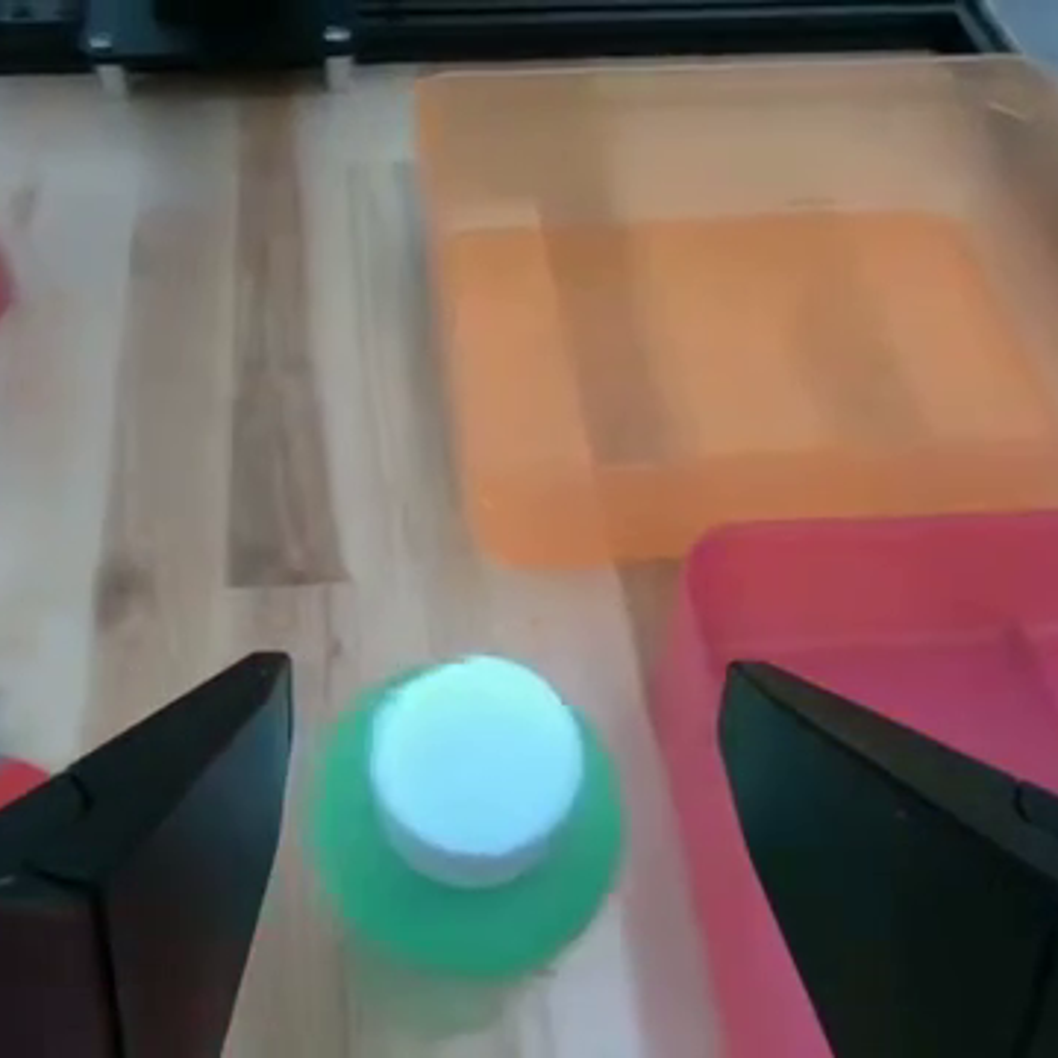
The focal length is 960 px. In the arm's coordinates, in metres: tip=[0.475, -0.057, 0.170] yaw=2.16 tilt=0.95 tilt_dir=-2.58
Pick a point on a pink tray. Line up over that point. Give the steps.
Pink tray: pixel (1035, 733)
Going straight down, the gripper lands at: (501, 749)
Error right in the picture ≈ 0.188 m
Error up in the picture ≈ 0.069 m
Picture right, in the arm's axes = (cos(yaw), sin(yaw)) = (cos(2.16), sin(2.16)) = (-0.556, 0.831)
Picture up, in the arm's axes = (-sin(yaw), cos(yaw)) = (-0.831, -0.556)
Move = error right × picture right + error up × picture up = 0.188 × (-0.556, 0.831) + 0.069 × (-0.831, -0.556) = (-0.162, 0.118) m
New position = tip + move = (0.475, -0.057) + (-0.162, 0.118) = (0.313, 0.061) m
Distance to move = √((-0.162)² + 0.118²) = 0.200 m
Lined up before moving (within 0.02 m)? 0.200 ≥ 0.02, so no
